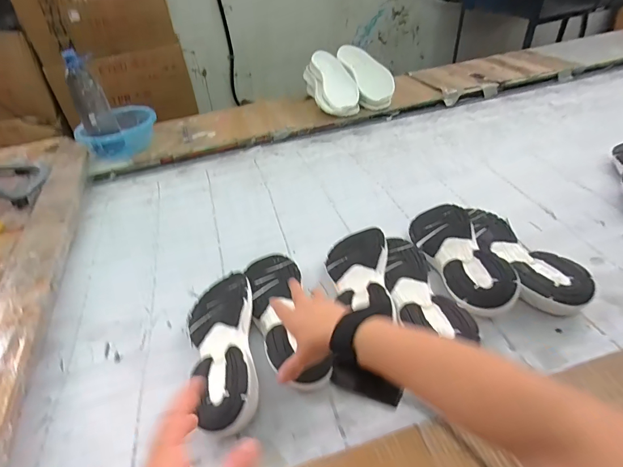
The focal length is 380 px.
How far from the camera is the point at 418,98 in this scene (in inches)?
44.21

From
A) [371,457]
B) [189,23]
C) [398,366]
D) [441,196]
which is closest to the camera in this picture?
[398,366]

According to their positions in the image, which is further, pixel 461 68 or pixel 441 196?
pixel 461 68

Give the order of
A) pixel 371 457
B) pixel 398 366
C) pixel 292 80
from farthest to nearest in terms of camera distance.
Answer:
pixel 292 80 → pixel 371 457 → pixel 398 366

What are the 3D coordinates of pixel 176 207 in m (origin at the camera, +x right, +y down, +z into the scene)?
(-0.314, -0.060, 0.869)

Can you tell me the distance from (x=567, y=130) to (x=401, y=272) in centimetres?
70.3

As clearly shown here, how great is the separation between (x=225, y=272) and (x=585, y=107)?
1084 mm

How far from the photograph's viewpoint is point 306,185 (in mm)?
889

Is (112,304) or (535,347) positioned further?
(112,304)

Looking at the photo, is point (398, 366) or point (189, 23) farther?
point (189, 23)

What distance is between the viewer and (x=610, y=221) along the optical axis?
73.8cm

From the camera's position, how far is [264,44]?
85.30 inches

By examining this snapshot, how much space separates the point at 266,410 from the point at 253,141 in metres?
0.77

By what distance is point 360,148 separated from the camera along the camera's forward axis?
3.278ft

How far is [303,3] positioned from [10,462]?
7.401 feet

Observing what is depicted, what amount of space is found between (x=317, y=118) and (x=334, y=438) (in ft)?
2.85

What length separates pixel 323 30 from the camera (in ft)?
7.17

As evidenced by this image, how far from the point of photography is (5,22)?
5.123 ft

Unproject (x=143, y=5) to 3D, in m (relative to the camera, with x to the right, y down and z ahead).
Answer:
(-0.744, -1.006, 1.646)

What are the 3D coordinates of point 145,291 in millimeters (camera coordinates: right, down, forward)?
(-299, 105, 671)

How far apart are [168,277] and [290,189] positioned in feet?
1.11

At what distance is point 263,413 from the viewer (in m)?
0.48

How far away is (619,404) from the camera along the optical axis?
1.484 feet
